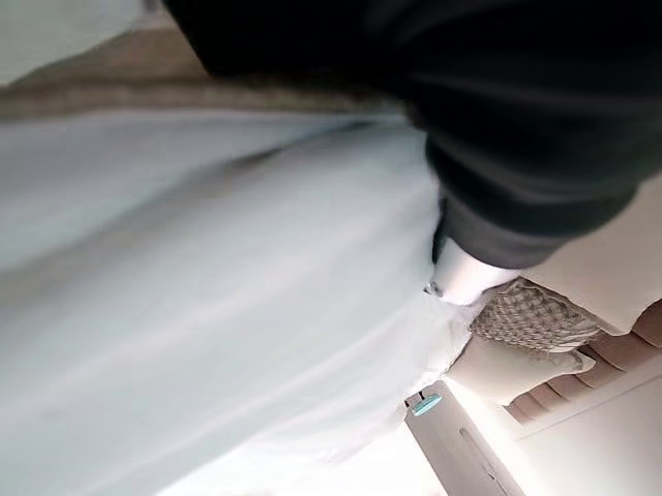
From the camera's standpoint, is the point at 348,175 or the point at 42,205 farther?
the point at 348,175

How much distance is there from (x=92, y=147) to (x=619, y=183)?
5.43 inches

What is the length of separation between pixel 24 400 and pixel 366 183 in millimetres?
127

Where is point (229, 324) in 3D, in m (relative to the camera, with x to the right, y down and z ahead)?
(-0.040, 0.022, 0.120)

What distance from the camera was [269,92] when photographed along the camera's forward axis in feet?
0.31

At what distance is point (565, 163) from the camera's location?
0.260ft

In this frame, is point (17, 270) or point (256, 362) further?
point (256, 362)

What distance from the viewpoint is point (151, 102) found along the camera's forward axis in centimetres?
8.5

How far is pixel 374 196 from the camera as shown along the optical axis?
0.12 metres

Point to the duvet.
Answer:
(207, 300)

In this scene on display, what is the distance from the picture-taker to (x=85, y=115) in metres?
0.08

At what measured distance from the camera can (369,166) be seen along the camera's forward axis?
0.12m

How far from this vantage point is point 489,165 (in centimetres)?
8.9

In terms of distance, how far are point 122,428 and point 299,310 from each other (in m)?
0.08

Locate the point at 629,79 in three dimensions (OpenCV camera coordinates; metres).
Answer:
(0.055, -0.036, 0.061)

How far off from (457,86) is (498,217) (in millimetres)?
47

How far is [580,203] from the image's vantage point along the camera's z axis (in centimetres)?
9.3
